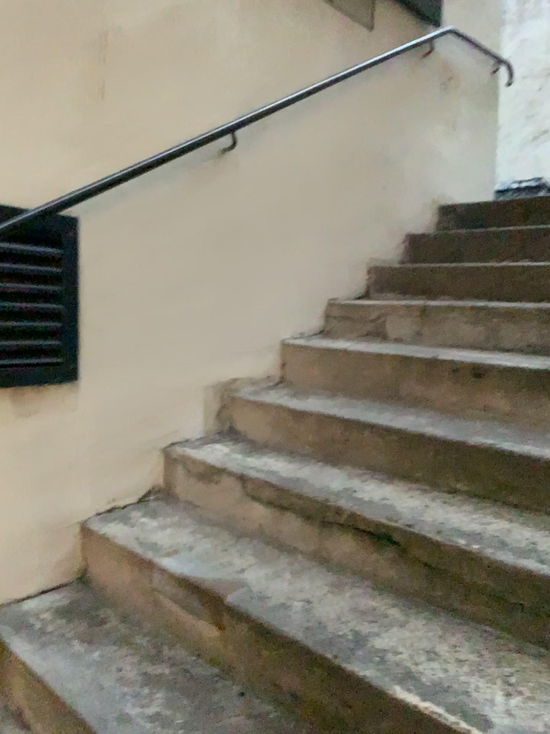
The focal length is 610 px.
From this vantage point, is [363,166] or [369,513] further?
[363,166]

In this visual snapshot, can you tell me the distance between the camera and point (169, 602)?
1491 mm

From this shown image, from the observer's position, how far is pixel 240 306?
229 cm

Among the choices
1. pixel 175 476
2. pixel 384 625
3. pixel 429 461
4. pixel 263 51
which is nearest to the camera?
pixel 384 625

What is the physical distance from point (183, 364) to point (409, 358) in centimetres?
77

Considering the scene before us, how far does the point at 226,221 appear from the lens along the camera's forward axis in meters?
2.20

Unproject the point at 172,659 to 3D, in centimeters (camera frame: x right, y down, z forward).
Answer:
(-23, 68, 139)

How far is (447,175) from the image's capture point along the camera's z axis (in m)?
3.43

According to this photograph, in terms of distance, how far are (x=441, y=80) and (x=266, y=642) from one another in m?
3.06

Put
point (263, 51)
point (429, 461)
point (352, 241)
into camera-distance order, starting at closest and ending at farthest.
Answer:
point (429, 461)
point (263, 51)
point (352, 241)

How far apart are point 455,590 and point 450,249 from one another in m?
1.93

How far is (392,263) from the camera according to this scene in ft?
9.75

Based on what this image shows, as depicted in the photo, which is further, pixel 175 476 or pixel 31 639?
pixel 175 476

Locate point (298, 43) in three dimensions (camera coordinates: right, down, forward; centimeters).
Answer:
(9, -121, 236)

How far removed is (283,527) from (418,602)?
0.42 meters

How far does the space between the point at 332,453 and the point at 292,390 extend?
19.1 inches

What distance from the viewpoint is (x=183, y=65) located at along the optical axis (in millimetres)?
1996

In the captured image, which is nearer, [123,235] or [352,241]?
[123,235]

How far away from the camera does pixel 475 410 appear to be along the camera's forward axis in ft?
5.94

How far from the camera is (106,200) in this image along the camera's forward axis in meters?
1.82

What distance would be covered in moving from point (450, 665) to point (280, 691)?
352mm

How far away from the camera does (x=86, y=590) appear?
1716 millimetres

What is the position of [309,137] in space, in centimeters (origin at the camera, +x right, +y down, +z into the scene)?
(15, -91, 254)
